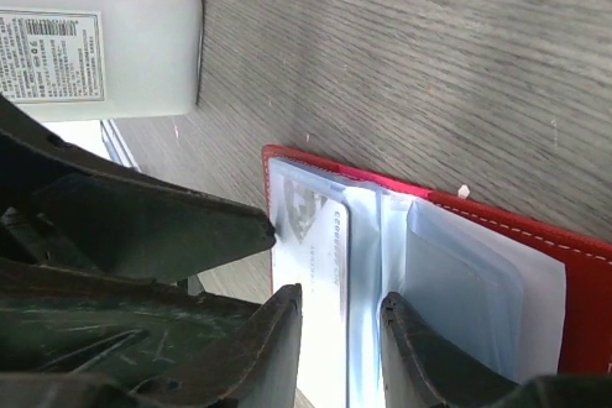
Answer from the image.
Would panning the wrist camera slightly left bring the white bottle @ (x=80, y=36) nearer the image centre?
yes
Is the whitish credit card @ (x=312, y=223) the wrong answer to 'which is more to the right in this image, the whitish credit card @ (x=312, y=223) or the white bottle @ (x=80, y=36)?'
no
Which half of the photo would a careless crop have to discard to lose the part of the red cover @ (x=611, y=281), left or right?
right
The red cover @ (x=611, y=281) would fall on which page of a book spread, right or left, if the image is printed as-is?
right
